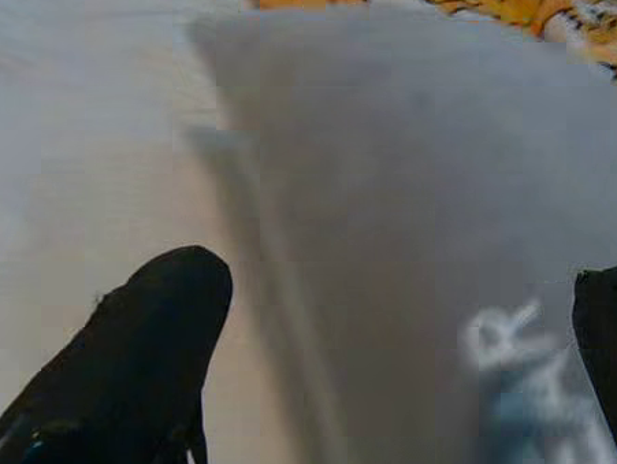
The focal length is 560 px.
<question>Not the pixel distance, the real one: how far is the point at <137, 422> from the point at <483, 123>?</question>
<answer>approximately 19.2 centimeters</answer>
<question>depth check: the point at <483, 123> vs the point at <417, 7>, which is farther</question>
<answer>the point at <417, 7></answer>
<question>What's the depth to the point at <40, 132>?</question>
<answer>approximately 35.3 centimeters</answer>
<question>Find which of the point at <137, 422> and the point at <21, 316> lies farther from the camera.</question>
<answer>the point at <21, 316></answer>
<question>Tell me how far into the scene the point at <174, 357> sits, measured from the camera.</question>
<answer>approximately 7.8 centimeters</answer>
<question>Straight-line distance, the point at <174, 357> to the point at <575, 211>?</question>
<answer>approximately 16.0 centimeters</answer>
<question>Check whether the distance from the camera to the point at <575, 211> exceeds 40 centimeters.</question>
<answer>no</answer>
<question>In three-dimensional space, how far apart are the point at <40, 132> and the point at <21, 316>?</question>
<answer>approximately 13.9 centimeters</answer>
